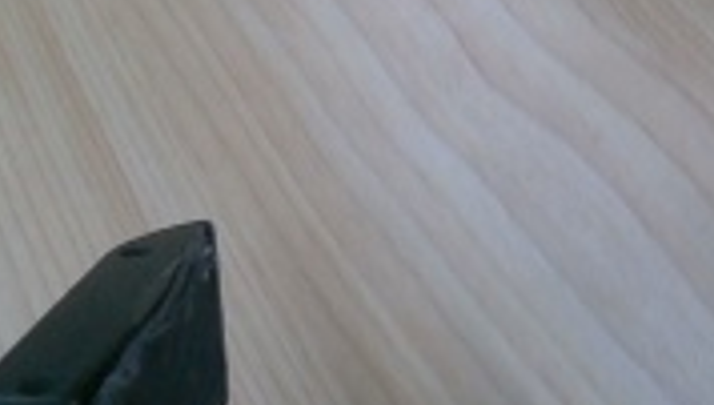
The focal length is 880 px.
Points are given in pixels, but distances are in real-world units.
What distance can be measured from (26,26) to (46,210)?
0.04m

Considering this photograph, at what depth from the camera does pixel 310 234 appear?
0.16m

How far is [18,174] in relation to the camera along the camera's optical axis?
16.8 cm

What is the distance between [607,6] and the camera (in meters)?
0.18

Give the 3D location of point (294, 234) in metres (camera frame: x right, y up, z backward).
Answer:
(-0.011, -0.006, -0.162)

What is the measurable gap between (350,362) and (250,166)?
0.139 feet

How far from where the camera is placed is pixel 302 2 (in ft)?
0.60

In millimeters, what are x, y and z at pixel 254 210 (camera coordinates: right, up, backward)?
(-18, -2, -164)

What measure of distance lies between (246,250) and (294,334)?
0.02 meters

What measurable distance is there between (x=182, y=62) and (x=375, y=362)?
7.2cm

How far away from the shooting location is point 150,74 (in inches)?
6.96

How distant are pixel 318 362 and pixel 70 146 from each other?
0.06m

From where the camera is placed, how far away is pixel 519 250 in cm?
15.8

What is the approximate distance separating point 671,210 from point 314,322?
2.75 inches

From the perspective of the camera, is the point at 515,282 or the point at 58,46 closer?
the point at 515,282

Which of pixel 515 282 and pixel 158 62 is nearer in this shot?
pixel 515 282

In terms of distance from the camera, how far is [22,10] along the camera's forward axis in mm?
184

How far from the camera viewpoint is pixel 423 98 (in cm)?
17.2

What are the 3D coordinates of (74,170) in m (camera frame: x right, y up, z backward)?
(-0.052, 0.006, -0.169)

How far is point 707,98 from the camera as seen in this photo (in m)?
0.17
